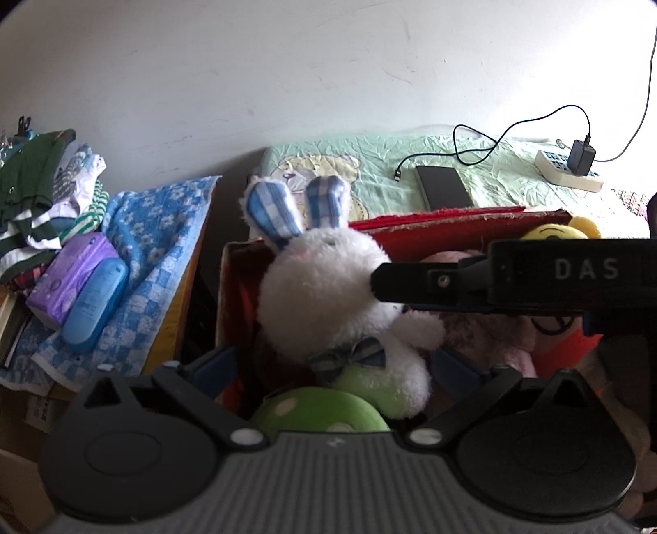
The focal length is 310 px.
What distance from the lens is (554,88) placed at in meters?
0.489

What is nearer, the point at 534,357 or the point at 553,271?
the point at 553,271

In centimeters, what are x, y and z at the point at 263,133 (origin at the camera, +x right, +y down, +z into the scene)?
(-14.9, -27.7, 55.2)

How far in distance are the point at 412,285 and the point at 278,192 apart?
101mm

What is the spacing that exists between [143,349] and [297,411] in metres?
0.270

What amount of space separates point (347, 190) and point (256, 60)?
42.3 centimetres

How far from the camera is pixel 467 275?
10.1 centimetres

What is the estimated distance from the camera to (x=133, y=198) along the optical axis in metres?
0.497

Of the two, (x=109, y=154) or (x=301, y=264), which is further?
(x=109, y=154)

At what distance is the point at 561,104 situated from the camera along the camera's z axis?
519mm

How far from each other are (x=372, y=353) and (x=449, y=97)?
0.588m

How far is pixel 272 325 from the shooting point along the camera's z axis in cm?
15.2

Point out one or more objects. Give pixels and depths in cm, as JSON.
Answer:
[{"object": "dark phone", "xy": [443, 190], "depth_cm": 43.6}, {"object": "red box", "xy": [430, 235], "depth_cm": 21.3}, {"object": "white plush rabbit", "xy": [328, 300], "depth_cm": 14.0}]

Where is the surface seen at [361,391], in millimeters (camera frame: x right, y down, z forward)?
(13, 67, 163)

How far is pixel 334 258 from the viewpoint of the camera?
0.480ft

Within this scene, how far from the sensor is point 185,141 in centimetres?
53.3

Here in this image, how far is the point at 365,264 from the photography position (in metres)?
0.148

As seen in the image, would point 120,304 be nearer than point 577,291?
No
